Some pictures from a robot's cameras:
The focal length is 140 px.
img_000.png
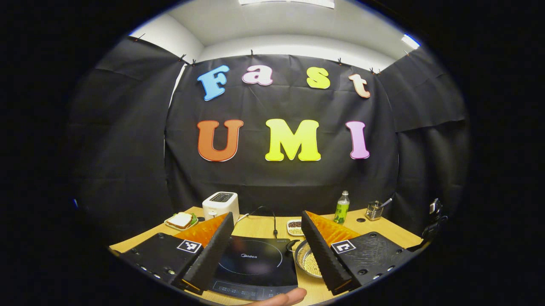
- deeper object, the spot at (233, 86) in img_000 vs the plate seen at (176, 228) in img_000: spot at (233, 86) in img_000
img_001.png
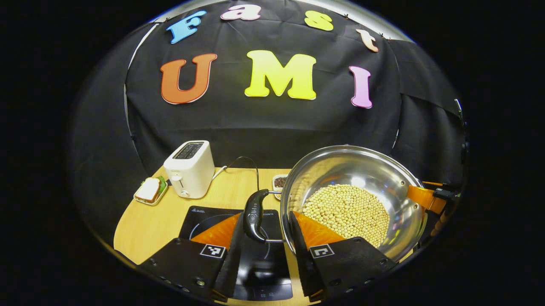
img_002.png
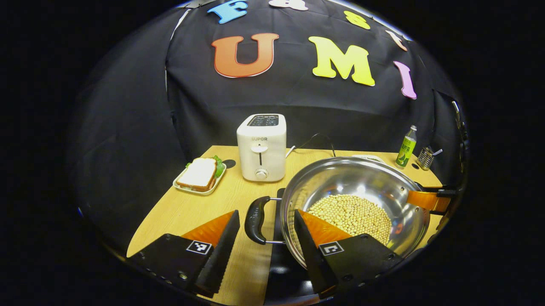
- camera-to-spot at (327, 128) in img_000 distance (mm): 814
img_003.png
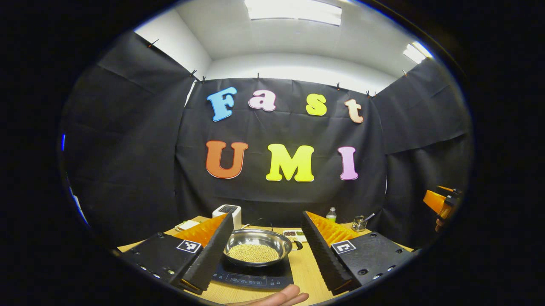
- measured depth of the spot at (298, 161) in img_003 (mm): 952
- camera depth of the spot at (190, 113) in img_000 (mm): 794
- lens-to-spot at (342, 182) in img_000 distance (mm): 763
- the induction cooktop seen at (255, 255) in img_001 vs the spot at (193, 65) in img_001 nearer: induction cooktop seen at (255, 255) in img_001
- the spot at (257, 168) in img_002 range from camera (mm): 323
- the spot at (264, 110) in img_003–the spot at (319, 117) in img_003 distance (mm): 439
